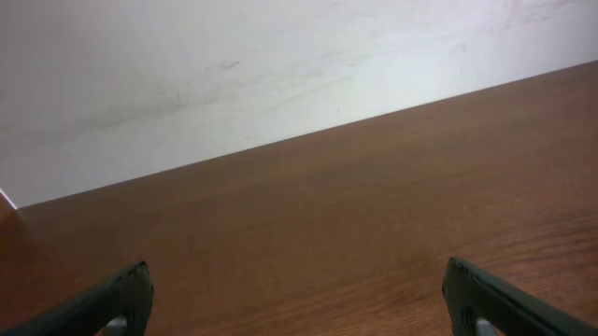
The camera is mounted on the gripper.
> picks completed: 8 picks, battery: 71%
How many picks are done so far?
8 picks have been completed.
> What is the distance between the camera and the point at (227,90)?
Approx. 0.571m
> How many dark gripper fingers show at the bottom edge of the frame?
Two dark gripper fingers are visible.
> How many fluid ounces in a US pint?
There are 16 US fluid ounces in a US pint.
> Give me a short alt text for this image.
Empty brown wooden surface against a white wall
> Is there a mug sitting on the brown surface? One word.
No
